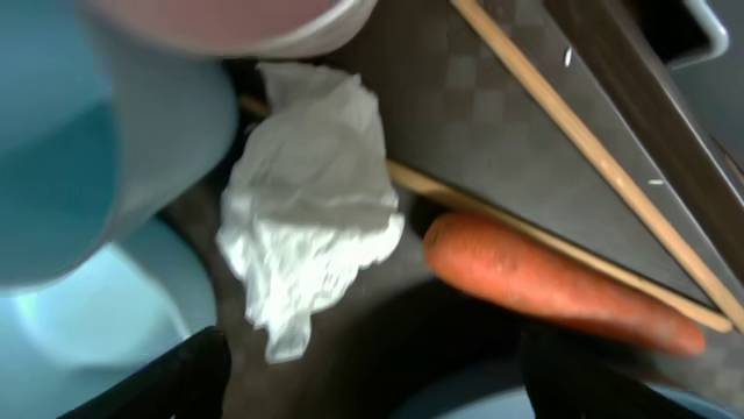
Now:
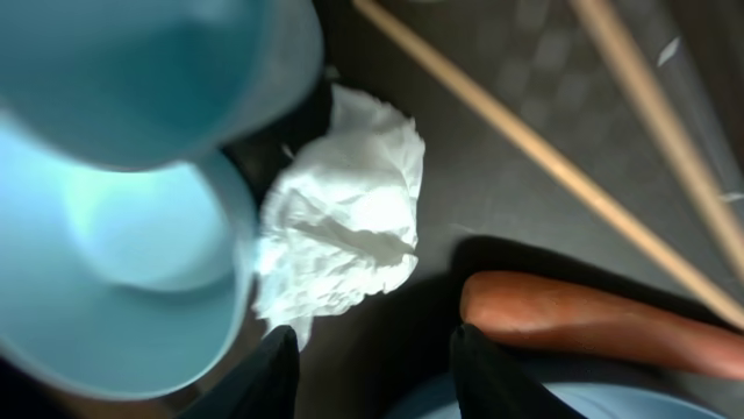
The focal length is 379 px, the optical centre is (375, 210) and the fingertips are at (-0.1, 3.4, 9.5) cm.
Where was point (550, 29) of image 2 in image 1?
[455, 55]
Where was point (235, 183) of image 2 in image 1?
[177, 251]
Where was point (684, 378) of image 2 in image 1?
[655, 358]
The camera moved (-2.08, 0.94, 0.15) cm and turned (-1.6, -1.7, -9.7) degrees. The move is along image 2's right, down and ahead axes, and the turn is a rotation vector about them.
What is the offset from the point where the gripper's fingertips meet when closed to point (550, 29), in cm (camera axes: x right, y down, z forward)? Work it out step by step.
Same point in image 1: (455, 55)
Lens distortion: small
With the camera's turn undone = (455, 55) rotated by (1.6, 1.7, 9.7) degrees = (494, 58)
Shift in x = 494 - 550 = -56 px
Pixels from centre = 494 - 375 = 119 px
Depth = (focal length × move right - pixels from centre × move ahead) / shift = (379 × (-2.08) - 119 × 0.15) / (-56) = (-788.32 - 17.85) / (-56) = -806.17 / (-56) = 14.4 cm
Right of the camera = (x - centre x) × depth / focal length = (550 - 375) × 14.4 / 379 = 6.6 cm
Down from the camera = (y - centre y) × depth / focal length = (29 - 210) × 14.4 / 379 = -6.9 cm
Offset = (right, down, depth) - fingertips = (6.6, -6.9, 14.4) - (-0.1, 3.4, 9.5) = (6.7, -10.3, 4.9) cm
Between the fingers? no
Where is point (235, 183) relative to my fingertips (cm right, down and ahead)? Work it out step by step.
Same point in image 1: (177, 251)
Lens distortion: small
With the camera's turn undone = (177, 251) rotated by (1.6, 1.7, 9.7) degrees = (188, 207)
Shift in x = 188 - 235 = -47 px
Pixels from centre = 188 - 375 = -187 px
Depth = (focal length × move right - pixels from centre × move ahead) / shift = (379 × (-2.08) - (-187) × 0.15) / (-47) = (-788.32 - (-28.05)) / (-47) = -760.27 / (-47) = 16.2 cm
Right of the camera = (x - centre x) × depth / focal length = (235 - 375) × 16.2 / 379 = -6.0 cm
Down from the camera = (y - centre y) × depth / focal length = (183 - 210) × 16.2 / 379 = -1.2 cm
Offset = (right, down, depth) - fingertips = (-6.0, -1.2, 16.2) - (-0.1, 3.4, 9.5) = (-5.9, -4.6, 6.7) cm
Between the fingers? no
